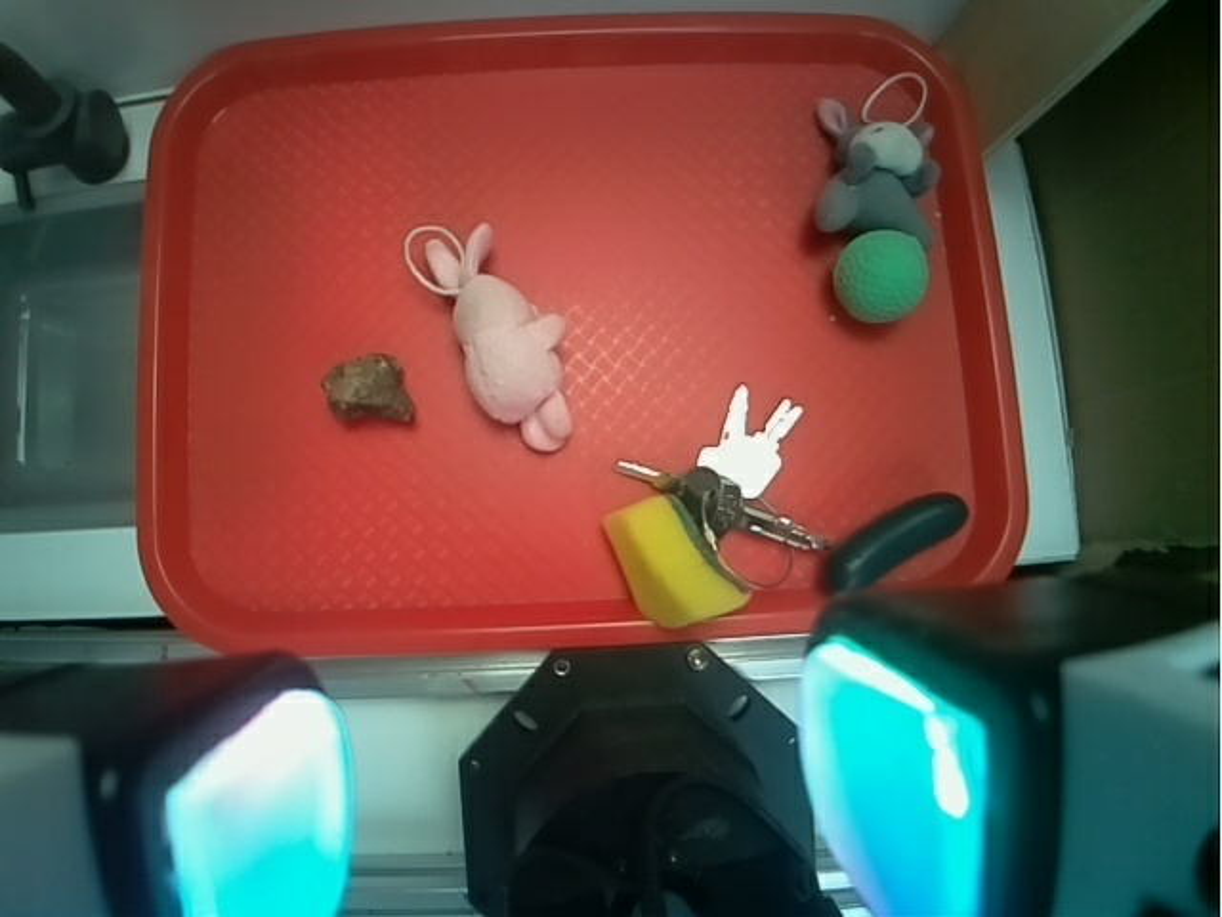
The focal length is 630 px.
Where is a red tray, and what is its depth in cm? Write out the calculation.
Position in the image: (631, 172)
Endpoints: (141, 354), (1001, 311)
Apparent span = √((1001 − 141)² + (354 − 311)²) = 861 px
Real span ≈ 41.3 cm
Depth = focal length × real span ÷ apparent span = 630 × 41.3 ÷ 861 = 30.2 cm
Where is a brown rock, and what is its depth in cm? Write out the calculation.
Position in the image: (367, 388)
Endpoints: (329, 408), (403, 384)
Apparent span = √((403 − 329)² + (408 − 384)²) = 78 px
Real span ≈ 3.6 cm
Depth = focal length × real span ÷ apparent span = 630 × 3.6 ÷ 78 = 29.1 cm
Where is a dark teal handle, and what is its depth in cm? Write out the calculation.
Position in the image: (894, 539)
Endpoints: (823, 582), (960, 499)
Apparent span = √((960 − 823)² + (582 − 499)²) = 160 px
Real span ≈ 7.5 cm
Depth = focal length × real span ÷ apparent span = 630 × 7.5 ÷ 160 = 29.5 cm
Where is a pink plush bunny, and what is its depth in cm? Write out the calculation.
Position in the image: (503, 344)
Endpoints: (474, 229), (549, 451)
Apparent span = √((549 − 474)² + (451 − 229)²) = 234 px
Real span ≈ 10.9 cm
Depth = focal length × real span ÷ apparent span = 630 × 10.9 ÷ 234 = 29.3 cm
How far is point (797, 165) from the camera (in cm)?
31.8
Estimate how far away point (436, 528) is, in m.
0.30
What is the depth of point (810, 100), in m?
0.32
